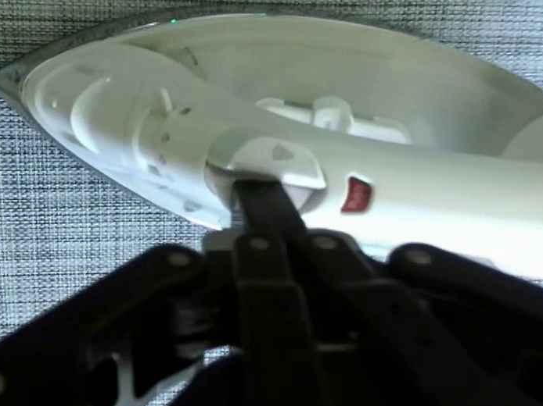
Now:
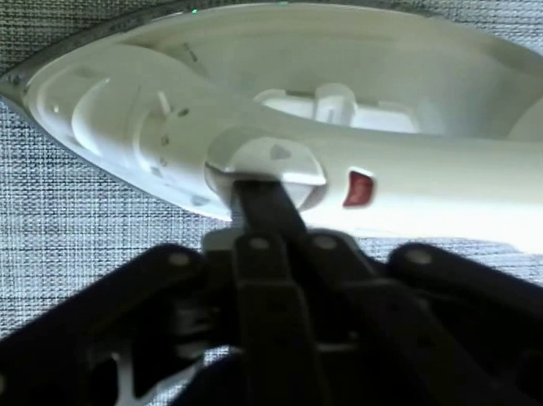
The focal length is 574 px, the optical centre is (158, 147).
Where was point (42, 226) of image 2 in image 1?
[34, 251]
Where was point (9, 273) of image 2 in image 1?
[1, 300]
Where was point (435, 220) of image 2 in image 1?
moved
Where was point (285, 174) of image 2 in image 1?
moved
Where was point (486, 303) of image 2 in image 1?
on the gripper
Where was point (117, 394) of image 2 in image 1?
on the gripper
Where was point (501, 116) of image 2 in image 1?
[486, 136]
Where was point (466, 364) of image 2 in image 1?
on the gripper
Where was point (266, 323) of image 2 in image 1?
on the gripper
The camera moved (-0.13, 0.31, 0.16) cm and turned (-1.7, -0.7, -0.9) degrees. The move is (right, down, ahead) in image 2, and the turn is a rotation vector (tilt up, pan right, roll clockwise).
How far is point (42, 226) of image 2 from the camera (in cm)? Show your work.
In image 1: (34, 251)
Lens distortion: small
Corrected for the turn = (34, 251) rotated by (1.7, 0.7, 0.9) degrees = (40, 231)
Disparity in y = 231 - 226 = 5 px, too small to triangulate
Depth: about 29.3 cm
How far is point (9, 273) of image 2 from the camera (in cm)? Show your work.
In image 1: (1, 300)
Lens distortion: small
Corrected for the turn = (1, 300) rotated by (1.7, 0.7, 0.9) degrees = (7, 279)
Disparity in y = 279 - 273 = 6 px, too small to triangulate
Depth: about 29.9 cm
